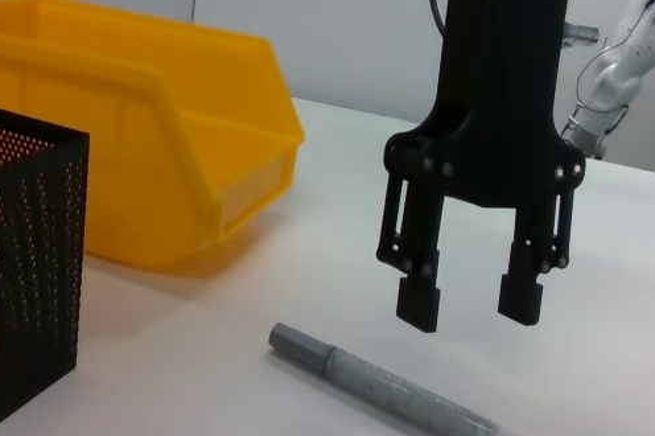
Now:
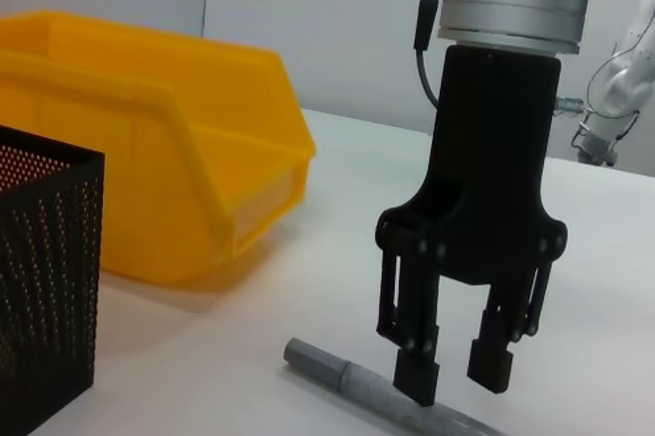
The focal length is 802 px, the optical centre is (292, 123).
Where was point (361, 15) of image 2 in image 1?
[352, 4]
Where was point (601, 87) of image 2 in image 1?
[590, 81]
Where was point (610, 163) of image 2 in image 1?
[599, 156]
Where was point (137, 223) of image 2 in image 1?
[123, 207]
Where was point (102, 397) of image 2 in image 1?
[85, 379]
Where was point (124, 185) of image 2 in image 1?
[110, 168]
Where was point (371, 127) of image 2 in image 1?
[361, 116]
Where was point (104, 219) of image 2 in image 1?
[90, 203]
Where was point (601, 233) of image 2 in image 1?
[588, 223]
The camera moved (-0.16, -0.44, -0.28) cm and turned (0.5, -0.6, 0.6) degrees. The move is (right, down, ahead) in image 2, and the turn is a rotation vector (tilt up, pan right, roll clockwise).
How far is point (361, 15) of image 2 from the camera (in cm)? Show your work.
In image 1: (352, 4)
Lens distortion: small
With the camera's turn undone = (352, 4) rotated by (-0.5, 0.6, -0.6) degrees = (359, 10)
Disparity in y = 10 - 15 = -5 px, too small to triangulate
Estimated depth ≈ 88.1 cm
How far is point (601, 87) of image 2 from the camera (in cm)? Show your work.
In image 1: (590, 81)
Lens distortion: small
With the camera's turn undone = (590, 81) rotated by (-0.5, 0.6, -0.6) degrees = (599, 85)
Disparity in x = 599 - 601 = -2 px, too small to triangulate
Estimated depth ≈ 197.9 cm
